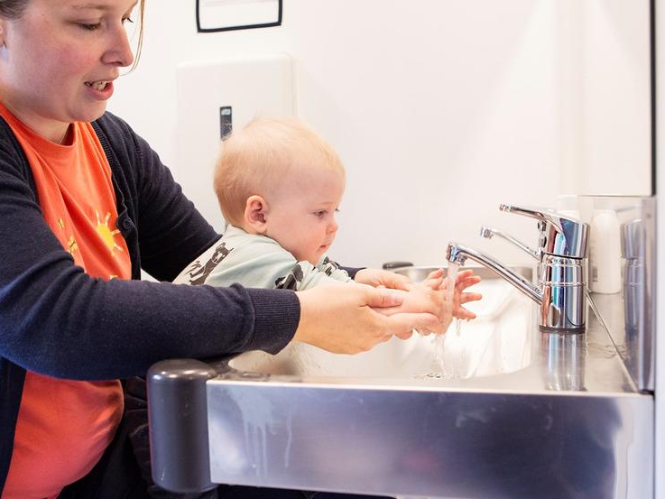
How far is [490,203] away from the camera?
1.64 meters

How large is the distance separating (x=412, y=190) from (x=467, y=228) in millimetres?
140

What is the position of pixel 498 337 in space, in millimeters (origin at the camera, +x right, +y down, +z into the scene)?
(240, 128, 1152)

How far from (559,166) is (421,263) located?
34 centimetres

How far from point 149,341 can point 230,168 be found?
51cm

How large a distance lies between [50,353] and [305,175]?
0.52 metres

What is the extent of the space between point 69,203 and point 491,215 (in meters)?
0.94

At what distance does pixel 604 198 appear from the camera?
100cm

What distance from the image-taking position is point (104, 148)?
3.63 feet

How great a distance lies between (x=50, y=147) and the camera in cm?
94

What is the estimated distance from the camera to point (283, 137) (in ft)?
3.70

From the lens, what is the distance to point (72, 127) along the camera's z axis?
101cm

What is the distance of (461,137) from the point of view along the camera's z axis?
5.38 ft

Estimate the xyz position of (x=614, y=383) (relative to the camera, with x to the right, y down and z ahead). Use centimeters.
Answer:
(23, 11, 65)

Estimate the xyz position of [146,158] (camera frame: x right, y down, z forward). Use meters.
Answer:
(-0.29, -0.14, 1.22)

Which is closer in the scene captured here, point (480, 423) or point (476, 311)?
point (480, 423)

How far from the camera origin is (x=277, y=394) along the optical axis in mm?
641

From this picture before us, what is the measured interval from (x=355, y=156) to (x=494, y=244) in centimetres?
35

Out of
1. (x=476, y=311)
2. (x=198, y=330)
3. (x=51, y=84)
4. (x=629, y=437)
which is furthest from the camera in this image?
(x=476, y=311)

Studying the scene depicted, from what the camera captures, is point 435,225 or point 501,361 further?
point 435,225

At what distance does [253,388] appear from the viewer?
64cm

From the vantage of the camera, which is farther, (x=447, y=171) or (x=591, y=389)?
(x=447, y=171)

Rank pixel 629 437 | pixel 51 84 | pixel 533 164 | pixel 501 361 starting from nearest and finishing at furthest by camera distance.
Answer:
pixel 629 437 → pixel 51 84 → pixel 501 361 → pixel 533 164
